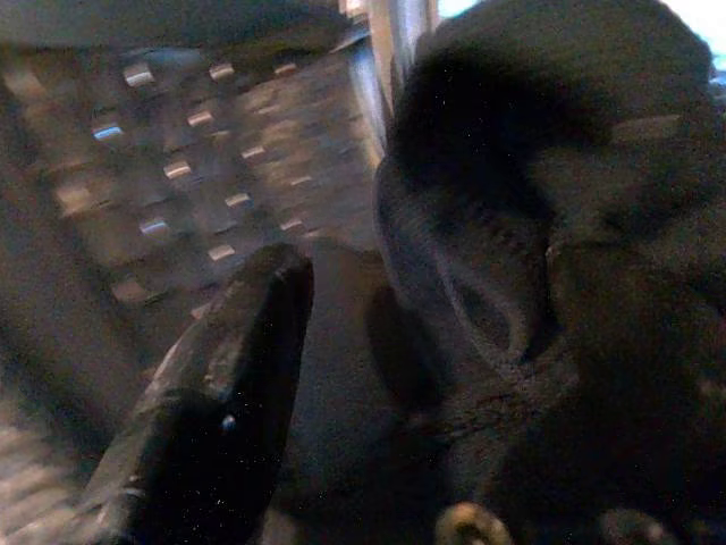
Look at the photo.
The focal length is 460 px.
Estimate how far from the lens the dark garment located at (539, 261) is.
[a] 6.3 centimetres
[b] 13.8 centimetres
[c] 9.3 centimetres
[c]
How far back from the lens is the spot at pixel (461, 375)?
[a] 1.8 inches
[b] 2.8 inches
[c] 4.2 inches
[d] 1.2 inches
[c]
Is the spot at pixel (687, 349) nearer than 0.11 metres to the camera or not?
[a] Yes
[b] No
[a]
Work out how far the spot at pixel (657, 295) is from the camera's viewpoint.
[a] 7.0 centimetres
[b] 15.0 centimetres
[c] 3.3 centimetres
[a]
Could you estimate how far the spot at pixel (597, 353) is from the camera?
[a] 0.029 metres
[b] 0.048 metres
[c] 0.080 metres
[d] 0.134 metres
[c]
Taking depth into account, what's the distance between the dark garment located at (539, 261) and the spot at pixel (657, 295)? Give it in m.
0.025 metres.
